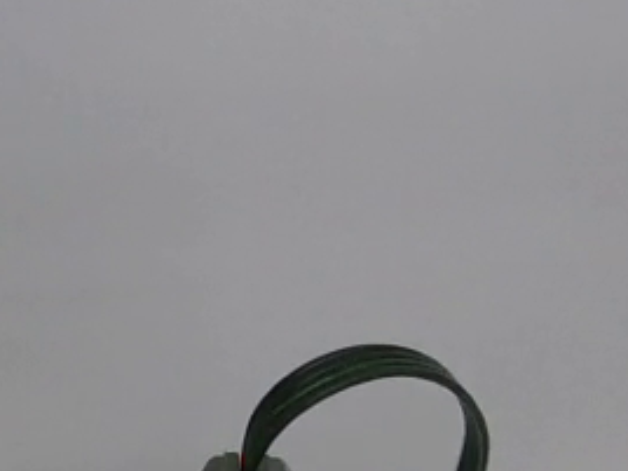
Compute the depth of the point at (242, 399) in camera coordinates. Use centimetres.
42.3 cm
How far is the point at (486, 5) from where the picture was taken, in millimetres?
336 mm
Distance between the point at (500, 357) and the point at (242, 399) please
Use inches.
4.9 in
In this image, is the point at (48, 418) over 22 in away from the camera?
No
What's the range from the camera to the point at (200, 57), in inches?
12.8 in
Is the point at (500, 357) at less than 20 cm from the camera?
No
